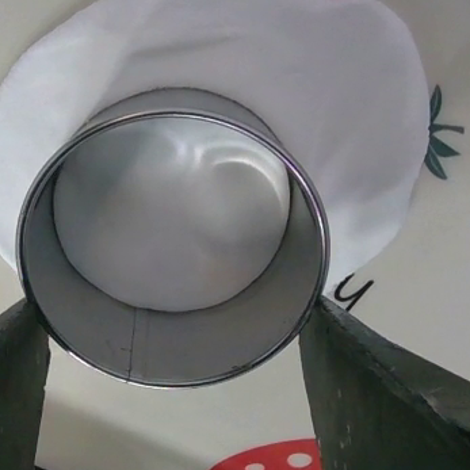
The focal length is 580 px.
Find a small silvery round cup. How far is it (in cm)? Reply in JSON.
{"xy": [159, 350], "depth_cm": 15.6}
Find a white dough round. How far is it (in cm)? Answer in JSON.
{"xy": [171, 190], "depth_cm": 15.6}
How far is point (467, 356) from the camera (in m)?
0.184
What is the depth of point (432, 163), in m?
0.157
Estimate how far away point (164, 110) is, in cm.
13.6
